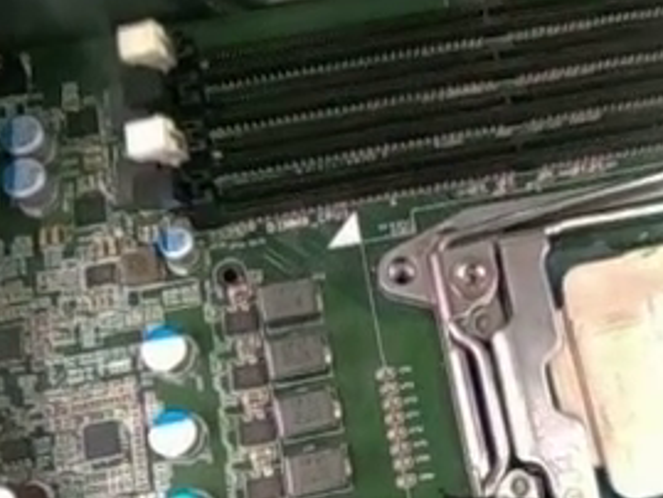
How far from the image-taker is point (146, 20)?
0.686 feet

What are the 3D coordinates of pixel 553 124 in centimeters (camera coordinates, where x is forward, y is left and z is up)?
(19.5, -4.5, 2.5)

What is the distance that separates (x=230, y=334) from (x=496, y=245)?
0.05 meters

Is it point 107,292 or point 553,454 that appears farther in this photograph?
point 107,292

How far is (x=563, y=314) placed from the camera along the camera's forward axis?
17.9 cm

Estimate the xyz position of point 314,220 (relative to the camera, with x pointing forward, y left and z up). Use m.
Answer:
(0.195, 0.003, 0.006)

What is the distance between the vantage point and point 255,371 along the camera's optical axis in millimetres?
186

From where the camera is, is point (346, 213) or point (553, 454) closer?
point (553, 454)

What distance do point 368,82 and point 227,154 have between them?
32 millimetres

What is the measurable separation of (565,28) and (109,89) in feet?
0.32

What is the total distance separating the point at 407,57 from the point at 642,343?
2.95 inches

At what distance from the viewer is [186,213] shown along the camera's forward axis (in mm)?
188

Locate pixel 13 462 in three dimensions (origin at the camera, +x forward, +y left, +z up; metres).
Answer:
(0.187, 0.057, -0.038)

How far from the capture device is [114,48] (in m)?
0.21

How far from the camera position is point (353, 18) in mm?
206

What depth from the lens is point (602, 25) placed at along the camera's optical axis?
0.20 meters

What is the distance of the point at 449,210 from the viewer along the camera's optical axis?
0.19 meters

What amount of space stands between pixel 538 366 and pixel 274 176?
0.207ft

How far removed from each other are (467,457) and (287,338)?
0.04m

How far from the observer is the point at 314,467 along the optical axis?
0.573ft
